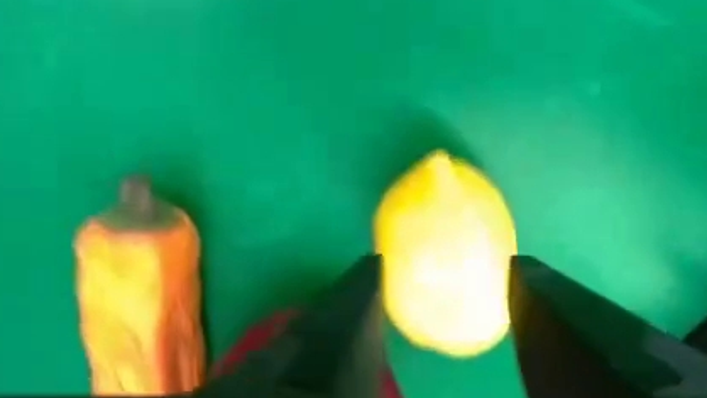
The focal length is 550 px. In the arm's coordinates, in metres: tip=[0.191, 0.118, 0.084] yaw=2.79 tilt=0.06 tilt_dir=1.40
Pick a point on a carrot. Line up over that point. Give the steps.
Carrot: at (136, 305)
Spot straight below the gripper: (439, 171)
Offset right in the picture ≈ -0.097 m
Offset up in the picture ≈ -0.042 m
Picture right, in the arm's axes = (cos(yaw), sin(yaw)) = (cos(2.79), sin(2.79)) = (-0.939, 0.344)
Picture up, in the arm's axes = (-sin(yaw), cos(yaw)) = (-0.344, -0.939)
Move = offset right * picture right + offset up * picture up = -0.097 * (-0.939, 0.344) + (-0.042) * (-0.344, -0.939) = (0.106, 0.006) m
Goal = tip + move = (0.191, 0.118) + (0.106, 0.006) = (0.297, 0.124) m
Length of the move = sqrt(0.106^2 + 0.006^2) = 0.106 m
Lined up already (within 0.02 m)? 0.106 >= 0.02, so no
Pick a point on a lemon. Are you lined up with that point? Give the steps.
Lemon: at (445, 272)
Spot straight below the gripper: (439, 171)
Offset right in the picture ≈ 0.001 m
Offset up in the picture ≈ -0.026 m
Picture right, in the arm's axes = (cos(yaw), sin(yaw)) = (cos(2.79), sin(2.79)) = (-0.939, 0.344)
Picture up, in the arm's axes = (-sin(yaw), cos(yaw)) = (-0.344, -0.939)
Move = offset right * picture right + offset up * picture up = 0.001 * (-0.939, 0.344) + (-0.026) * (-0.344, -0.939) = (0.008, 0.025) m
Goal = tip + move = (0.191, 0.118) + (0.008, 0.025) = (0.199, 0.143) m
Length of the move = sqrt(0.008^2 + 0.025^2) = 0.026 m
Lined up (within 0.02 m)? 0.026 >= 0.02, so no
